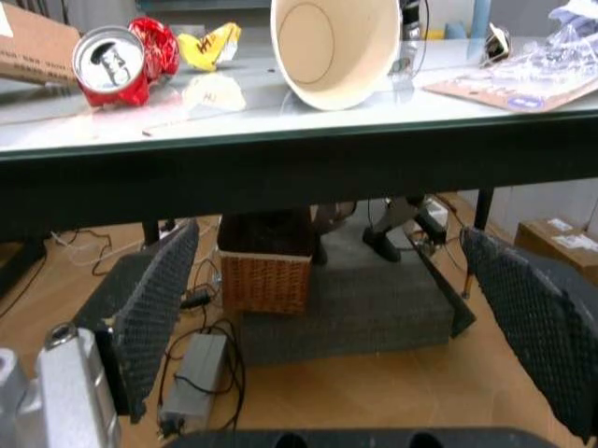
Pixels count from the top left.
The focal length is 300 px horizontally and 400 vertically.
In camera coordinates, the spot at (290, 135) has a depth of 194 millimetres.
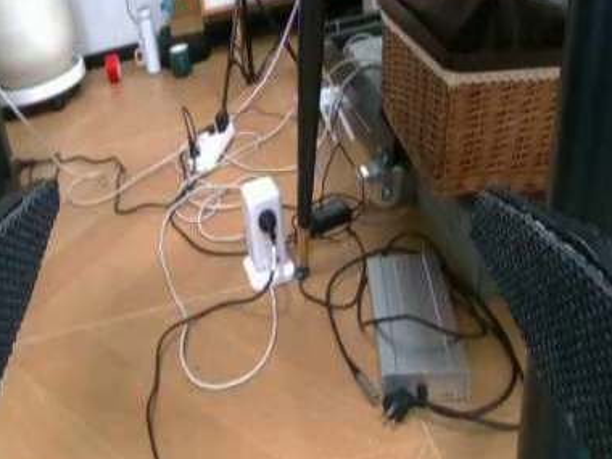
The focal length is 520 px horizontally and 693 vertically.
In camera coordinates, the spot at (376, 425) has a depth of 878 millimetres.
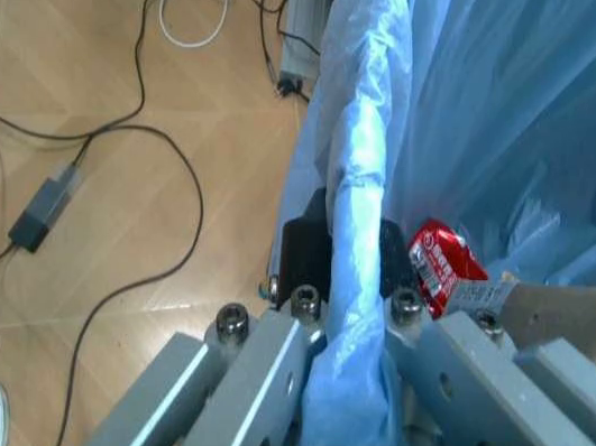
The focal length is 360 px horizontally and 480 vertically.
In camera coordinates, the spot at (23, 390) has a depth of 770 millimetres.
